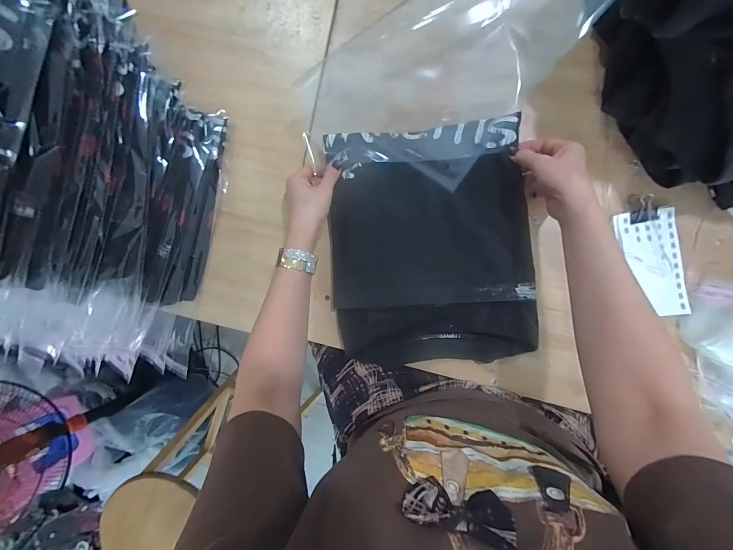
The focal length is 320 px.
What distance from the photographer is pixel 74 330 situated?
1.367 feet

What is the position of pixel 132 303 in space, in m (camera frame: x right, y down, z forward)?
(-0.345, 0.042, 0.471)

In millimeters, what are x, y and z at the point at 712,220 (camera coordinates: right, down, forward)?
(453, -72, 418)

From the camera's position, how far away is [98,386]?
1135 mm

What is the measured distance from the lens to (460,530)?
21.0 centimetres

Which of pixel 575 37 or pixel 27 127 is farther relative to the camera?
pixel 575 37

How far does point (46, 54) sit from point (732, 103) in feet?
2.070

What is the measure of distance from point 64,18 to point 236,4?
0.917ft

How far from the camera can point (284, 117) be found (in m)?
0.493

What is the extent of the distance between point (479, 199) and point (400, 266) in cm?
14.1

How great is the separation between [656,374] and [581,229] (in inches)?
5.94

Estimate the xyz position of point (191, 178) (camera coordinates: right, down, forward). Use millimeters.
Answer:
(-260, -144, 476)

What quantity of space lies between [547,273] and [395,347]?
23.8 cm

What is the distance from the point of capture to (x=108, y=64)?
358mm

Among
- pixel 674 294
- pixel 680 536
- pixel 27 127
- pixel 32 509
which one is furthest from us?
pixel 32 509

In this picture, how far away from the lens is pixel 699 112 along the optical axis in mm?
331

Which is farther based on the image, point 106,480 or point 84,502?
point 84,502

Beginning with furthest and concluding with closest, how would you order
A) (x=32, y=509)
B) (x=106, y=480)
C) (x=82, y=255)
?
1. (x=32, y=509)
2. (x=106, y=480)
3. (x=82, y=255)

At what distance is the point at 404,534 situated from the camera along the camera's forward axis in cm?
20.9

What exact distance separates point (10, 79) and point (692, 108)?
641 mm

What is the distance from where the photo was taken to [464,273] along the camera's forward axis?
1.460 ft

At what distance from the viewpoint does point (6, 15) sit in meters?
0.252

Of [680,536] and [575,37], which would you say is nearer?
[680,536]
